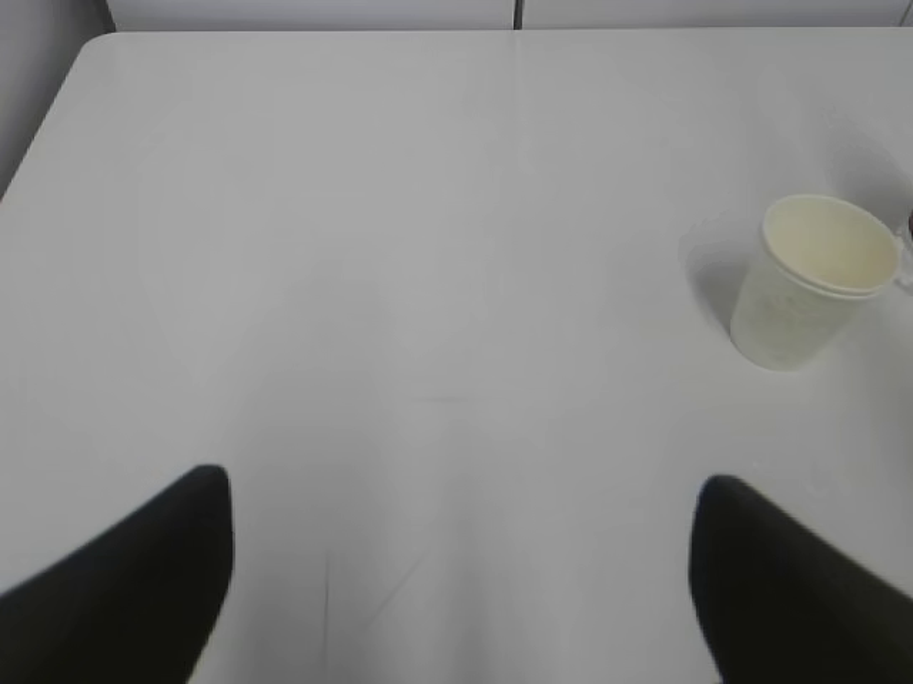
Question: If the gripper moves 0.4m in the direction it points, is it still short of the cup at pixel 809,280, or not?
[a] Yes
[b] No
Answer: b

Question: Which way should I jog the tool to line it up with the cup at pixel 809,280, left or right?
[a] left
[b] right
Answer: b

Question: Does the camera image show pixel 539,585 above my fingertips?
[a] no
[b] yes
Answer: a

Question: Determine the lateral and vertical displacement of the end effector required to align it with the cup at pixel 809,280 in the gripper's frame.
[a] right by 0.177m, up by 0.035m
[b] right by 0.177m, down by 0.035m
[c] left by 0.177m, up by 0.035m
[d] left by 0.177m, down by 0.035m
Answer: b

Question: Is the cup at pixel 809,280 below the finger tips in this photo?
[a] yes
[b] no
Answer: b

